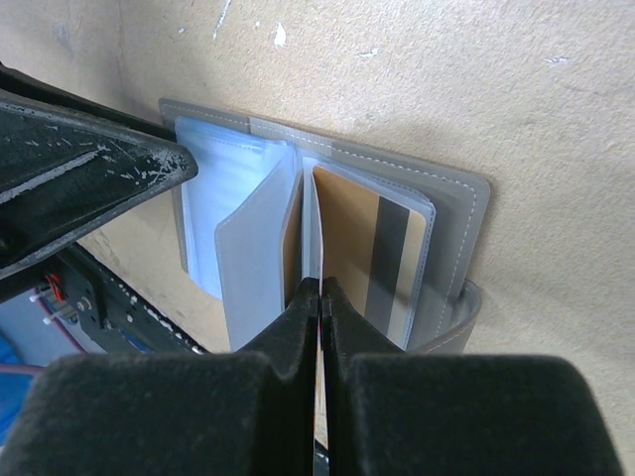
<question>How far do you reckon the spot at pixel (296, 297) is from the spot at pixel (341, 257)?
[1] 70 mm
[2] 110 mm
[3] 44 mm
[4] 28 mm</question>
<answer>[3]</answer>
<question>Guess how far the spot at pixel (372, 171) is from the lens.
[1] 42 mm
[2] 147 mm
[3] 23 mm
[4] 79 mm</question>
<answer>[2]</answer>
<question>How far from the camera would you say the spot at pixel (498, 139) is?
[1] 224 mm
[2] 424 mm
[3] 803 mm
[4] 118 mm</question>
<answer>[4]</answer>
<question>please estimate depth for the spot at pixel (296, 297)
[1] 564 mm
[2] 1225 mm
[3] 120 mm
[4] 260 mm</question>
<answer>[3]</answer>
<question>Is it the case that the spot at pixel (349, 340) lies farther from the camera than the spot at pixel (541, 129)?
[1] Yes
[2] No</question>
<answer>[2]</answer>
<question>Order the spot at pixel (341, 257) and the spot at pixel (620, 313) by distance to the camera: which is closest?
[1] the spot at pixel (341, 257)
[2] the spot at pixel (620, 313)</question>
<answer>[2]</answer>
